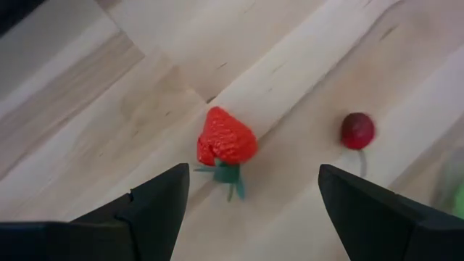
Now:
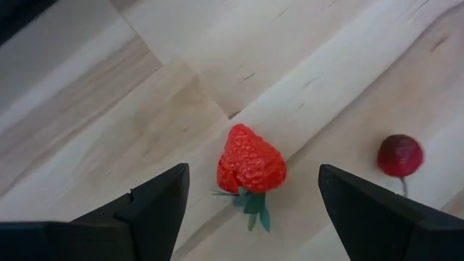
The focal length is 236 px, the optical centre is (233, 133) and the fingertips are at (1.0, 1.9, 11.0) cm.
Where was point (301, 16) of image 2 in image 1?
[266, 11]
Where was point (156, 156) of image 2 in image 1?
[144, 137]
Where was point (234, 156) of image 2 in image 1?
[210, 132]
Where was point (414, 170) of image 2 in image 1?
[369, 143]
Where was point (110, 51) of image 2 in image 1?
[97, 45]
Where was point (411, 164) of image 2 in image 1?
[367, 138]
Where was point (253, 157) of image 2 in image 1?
[226, 132]
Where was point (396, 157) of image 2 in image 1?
[355, 133]
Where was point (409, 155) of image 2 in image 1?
[365, 131]
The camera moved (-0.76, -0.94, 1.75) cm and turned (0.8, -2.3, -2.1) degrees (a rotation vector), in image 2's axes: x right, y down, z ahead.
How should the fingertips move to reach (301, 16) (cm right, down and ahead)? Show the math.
In image 1: (266, 11)
Lens distortion: small
Corrected for the turn = (266, 11) rotated by (-0.8, 2.3, 2.1) degrees = (280, 16)
Disparity in x = 280 - 301 = -21 px
Pixels from centre = 280 - 233 = 47 px
Depth = (focal length * move right - pixels from centre * move ahead) / disparity = (236 * (-0.76) - 47 * 1.75) / (-21) = (-179.36 - 82.25) / (-21) = -261.61 / (-21) = 12.5 cm
Right of the camera = (x - centre x) * depth / focal length = (301 - 233) * 12.5 / 236 = 3.6 cm
Down from the camera = (y - centre y) * depth / focal length = (16 - 133) * 12.5 / 236 = -6.2 cm
Offset = (right, down, depth) - fingertips = (3.6, -6.2, 12.5) - (1.0, 1.9, 11.0) = (2.6, -8.1, 1.5) cm
Would the fingertips close on that exact spot? no
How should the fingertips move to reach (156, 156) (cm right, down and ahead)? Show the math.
In image 1: (144, 137)
Lens distortion: small
Corrected for the turn = (144, 137) rotated by (-0.8, 2.3, 2.1) degrees = (154, 137)
Disparity in y = 137 - 156 = -19 px
Pixels from centre = 137 - 133 = 4 px
Depth = (focal length * move down - pixels from centre * move ahead) / disparity = (236 * (-0.94) - 4 * 1.75) / (-19) = (-221.84 - 7) / (-19) = -228.84 / (-19) = 12.0 cm
Right of the camera = (x - centre x) * depth / focal length = (156 - 233) * 12.0 / 236 = -3.9 cm
Down from the camera = (y - centre y) * depth / focal length = (156 - 133) * 12.0 / 236 = 1.2 cm
Offset = (right, down, depth) - fingertips = (-3.9, 1.2, 12.0) - (1.0, 1.9, 11.0) = (-4.9, -0.7, 1.0) cm
Would the fingertips close on that exact spot? maybe
